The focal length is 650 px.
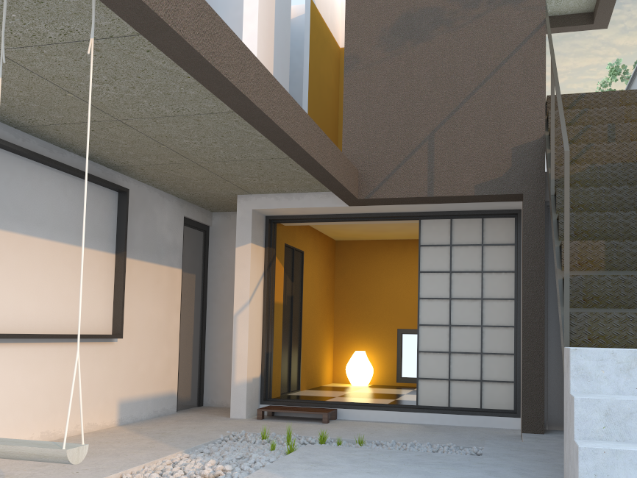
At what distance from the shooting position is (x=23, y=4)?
9.39 ft

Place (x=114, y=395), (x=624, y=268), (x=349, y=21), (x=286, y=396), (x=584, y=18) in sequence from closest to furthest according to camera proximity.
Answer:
1. (x=624, y=268)
2. (x=114, y=395)
3. (x=349, y=21)
4. (x=286, y=396)
5. (x=584, y=18)

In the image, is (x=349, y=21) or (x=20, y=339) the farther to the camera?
(x=349, y=21)

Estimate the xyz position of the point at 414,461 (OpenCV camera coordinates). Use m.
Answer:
(0.59, 1.37, 3.88)

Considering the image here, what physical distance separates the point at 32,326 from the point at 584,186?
13.2ft

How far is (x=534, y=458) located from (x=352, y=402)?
259cm

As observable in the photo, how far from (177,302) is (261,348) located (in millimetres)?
970

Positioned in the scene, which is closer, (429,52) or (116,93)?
(116,93)

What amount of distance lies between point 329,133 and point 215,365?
377 cm

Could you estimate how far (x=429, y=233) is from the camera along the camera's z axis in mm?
6384

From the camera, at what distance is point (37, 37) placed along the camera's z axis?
3177 millimetres

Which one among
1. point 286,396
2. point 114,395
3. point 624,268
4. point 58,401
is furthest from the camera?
point 286,396

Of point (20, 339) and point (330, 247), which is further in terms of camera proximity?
point (330, 247)

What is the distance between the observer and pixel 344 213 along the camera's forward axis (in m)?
6.54

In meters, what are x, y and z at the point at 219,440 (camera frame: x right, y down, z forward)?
(-0.77, 1.56, 4.94)

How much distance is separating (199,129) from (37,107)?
3.26ft

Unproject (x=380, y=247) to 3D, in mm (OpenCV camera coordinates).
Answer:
(888, 123, 9262)

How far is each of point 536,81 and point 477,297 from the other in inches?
79.0

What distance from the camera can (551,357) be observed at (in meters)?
5.55

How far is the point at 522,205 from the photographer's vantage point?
564 cm

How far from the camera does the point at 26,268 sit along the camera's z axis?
459 cm

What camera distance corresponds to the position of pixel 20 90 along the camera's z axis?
12.7 feet

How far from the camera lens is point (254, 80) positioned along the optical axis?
11.6ft
